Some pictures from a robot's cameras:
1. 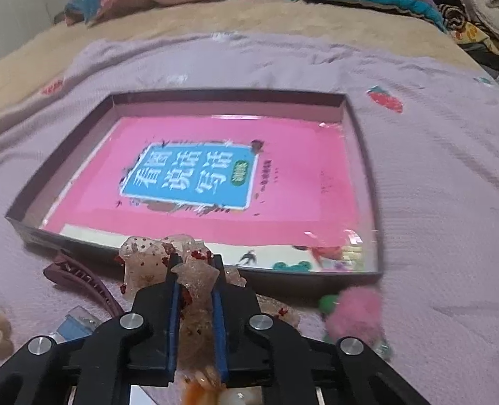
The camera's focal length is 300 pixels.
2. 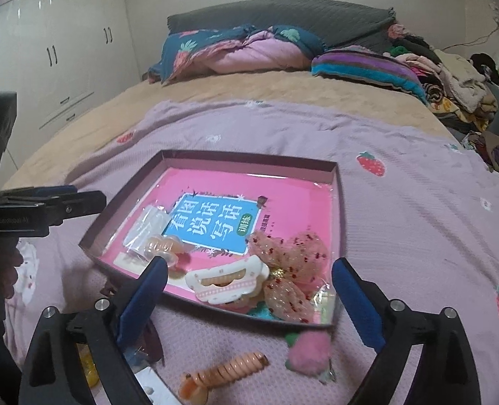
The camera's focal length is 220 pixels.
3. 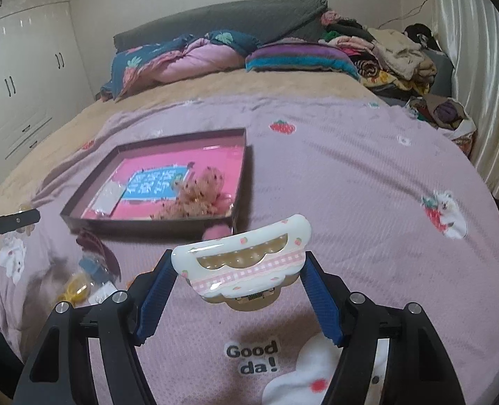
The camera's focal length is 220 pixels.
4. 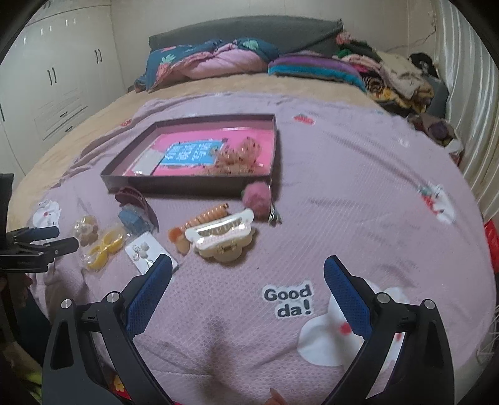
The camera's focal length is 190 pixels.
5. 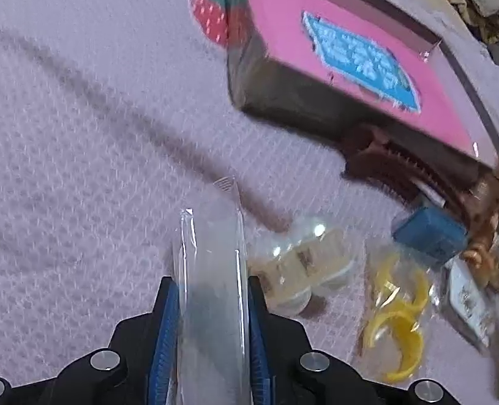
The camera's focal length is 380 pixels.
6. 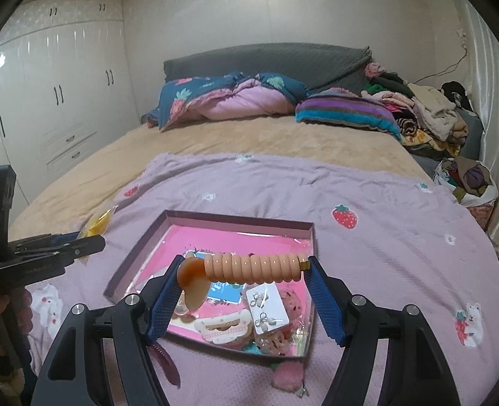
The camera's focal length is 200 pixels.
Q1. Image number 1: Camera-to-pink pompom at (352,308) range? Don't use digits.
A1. sixteen centimetres

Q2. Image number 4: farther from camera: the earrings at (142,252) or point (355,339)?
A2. the earrings at (142,252)

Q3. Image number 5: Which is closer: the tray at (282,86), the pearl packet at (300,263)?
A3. the pearl packet

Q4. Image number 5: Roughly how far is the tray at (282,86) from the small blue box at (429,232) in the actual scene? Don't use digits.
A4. twelve centimetres

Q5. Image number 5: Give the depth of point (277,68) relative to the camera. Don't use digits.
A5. eighteen centimetres

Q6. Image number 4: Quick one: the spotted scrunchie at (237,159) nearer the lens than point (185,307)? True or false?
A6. false

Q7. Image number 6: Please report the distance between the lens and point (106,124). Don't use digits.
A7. one hundred ninety-one centimetres

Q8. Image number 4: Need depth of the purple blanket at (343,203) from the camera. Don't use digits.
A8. twenty-three centimetres

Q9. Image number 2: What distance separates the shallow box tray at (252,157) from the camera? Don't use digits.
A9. thirty-three centimetres

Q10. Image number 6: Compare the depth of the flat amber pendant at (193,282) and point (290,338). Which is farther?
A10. point (290,338)

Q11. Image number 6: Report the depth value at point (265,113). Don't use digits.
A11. one hundred nineteen centimetres

